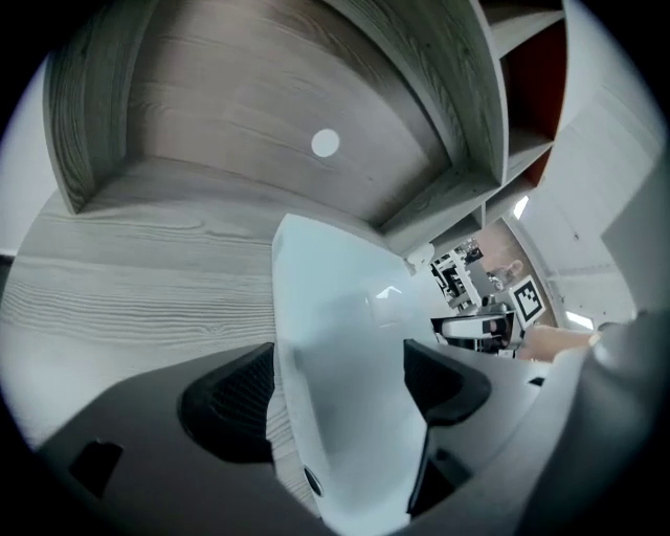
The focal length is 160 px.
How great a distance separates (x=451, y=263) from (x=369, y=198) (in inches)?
99.81

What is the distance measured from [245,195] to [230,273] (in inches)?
5.50

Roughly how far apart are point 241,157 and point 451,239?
0.69 m

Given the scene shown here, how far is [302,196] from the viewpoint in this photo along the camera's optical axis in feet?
1.01

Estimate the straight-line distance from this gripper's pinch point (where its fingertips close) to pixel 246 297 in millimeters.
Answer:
106

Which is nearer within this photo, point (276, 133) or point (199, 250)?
point (199, 250)

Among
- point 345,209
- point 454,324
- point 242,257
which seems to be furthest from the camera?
point 345,209

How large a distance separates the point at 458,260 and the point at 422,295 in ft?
7.14

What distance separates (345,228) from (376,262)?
20.8 centimetres

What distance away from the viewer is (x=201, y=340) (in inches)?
3.86

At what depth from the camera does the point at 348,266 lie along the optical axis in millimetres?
136

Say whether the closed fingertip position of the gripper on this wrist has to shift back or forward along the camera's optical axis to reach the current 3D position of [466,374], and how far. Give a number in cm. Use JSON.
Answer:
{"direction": "back", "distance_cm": 7.4}

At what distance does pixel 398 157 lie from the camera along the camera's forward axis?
0.939ft

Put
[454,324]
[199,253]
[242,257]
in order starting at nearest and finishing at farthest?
[199,253]
[242,257]
[454,324]

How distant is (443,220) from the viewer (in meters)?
0.35

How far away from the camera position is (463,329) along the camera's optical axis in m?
0.17

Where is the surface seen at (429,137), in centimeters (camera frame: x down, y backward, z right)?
(-27.4, -24.9, 19.3)

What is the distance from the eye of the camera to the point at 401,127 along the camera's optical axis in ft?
0.73

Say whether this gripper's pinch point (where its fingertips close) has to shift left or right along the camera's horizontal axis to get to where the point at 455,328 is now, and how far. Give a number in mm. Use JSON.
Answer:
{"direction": "right", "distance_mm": 154}

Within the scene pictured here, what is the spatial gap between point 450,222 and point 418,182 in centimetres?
13.5

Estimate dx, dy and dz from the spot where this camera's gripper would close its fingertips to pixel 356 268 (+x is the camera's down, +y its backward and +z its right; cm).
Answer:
(-5.2, -3.1, 0.9)

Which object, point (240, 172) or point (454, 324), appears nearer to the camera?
point (454, 324)

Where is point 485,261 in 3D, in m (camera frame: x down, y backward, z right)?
(-0.162, -3.186, 3.777)

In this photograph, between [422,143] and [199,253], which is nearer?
[199,253]

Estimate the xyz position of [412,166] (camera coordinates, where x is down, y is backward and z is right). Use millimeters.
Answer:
(-238, -316, 177)

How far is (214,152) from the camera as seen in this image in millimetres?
171

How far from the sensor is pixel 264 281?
0.16 m
